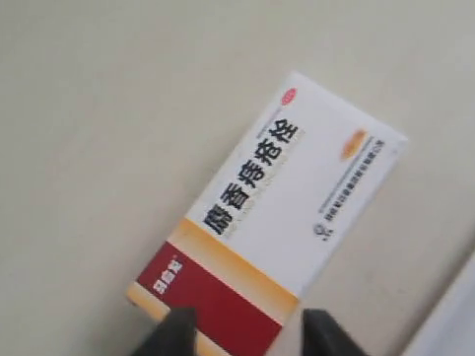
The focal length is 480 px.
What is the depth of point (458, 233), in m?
0.217
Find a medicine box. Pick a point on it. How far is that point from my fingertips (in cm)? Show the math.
Where the fingertips would meet: pixel (255, 344), depth ≈ 12.0 cm
Medicine box: pixel (265, 222), depth ≈ 18.2 cm
Forward = object depth - fingertip depth = 18.2 - 12.0 = 6.2 cm
Right of the fingertips ≈ 0.5 cm
Down from the fingertips ≈ -2.9 cm
Straight-line distance = sqrt(forward^2 + right^2 + down^2) = sqrt(6.2^2 + 0.5^2 + (-2.9)^2) = 6.9 cm
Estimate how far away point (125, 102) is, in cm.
24.6
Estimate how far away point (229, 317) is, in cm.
17.6
